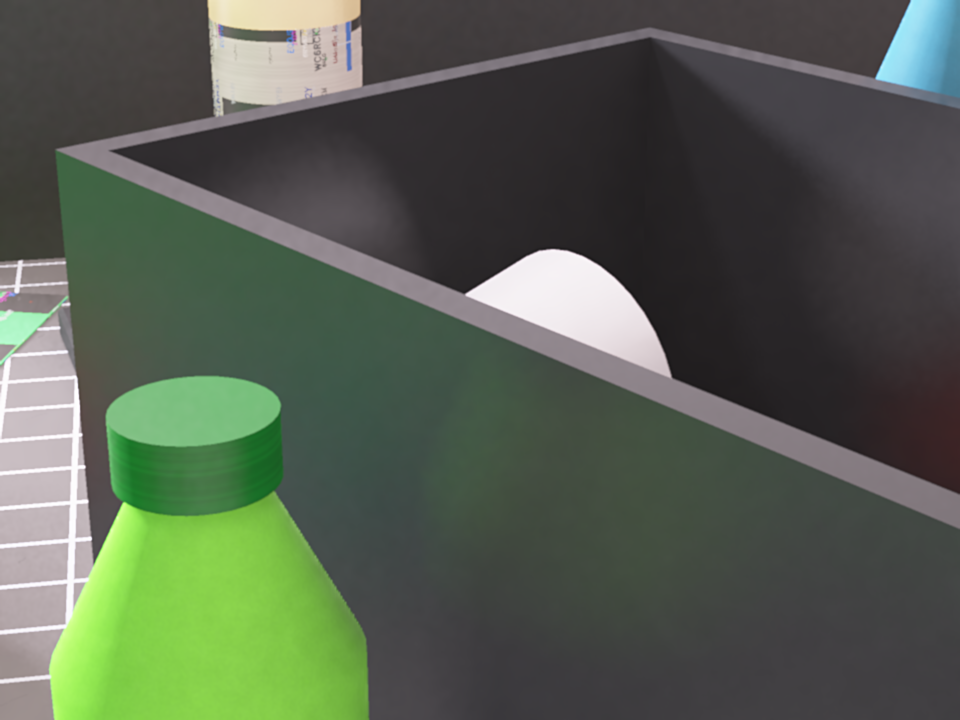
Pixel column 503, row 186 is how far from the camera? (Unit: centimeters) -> It's about 53.2 cm away.
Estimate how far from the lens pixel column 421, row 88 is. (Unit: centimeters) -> Approximately 50.2 cm.
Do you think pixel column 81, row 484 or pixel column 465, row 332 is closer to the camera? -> Pixel column 465, row 332 is closer to the camera.
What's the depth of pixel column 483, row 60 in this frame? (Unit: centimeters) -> 100.6 cm from the camera.
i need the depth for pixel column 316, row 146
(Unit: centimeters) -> Pixel column 316, row 146 sits about 48.4 cm away.
